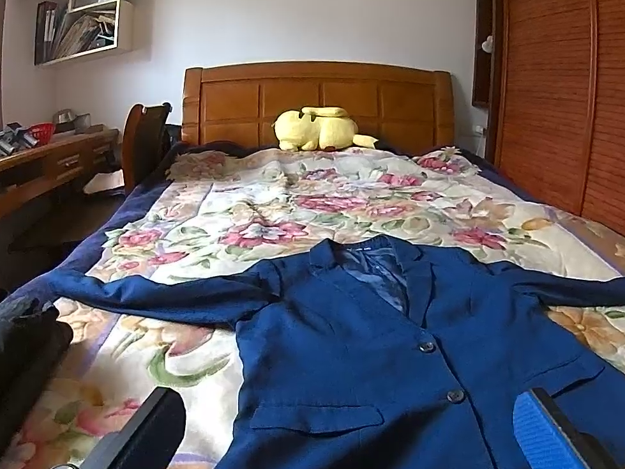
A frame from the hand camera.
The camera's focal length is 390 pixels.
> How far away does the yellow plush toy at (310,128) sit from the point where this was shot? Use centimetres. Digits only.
166
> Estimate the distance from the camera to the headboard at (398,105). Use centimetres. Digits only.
190
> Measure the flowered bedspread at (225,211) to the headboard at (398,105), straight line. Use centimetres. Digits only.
126
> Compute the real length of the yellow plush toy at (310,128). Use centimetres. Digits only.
37
